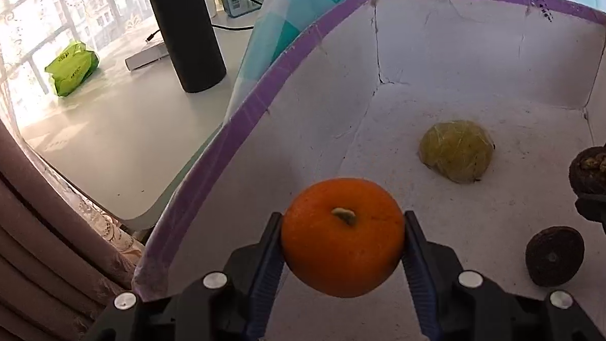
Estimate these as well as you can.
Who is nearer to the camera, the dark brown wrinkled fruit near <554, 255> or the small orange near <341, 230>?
The small orange

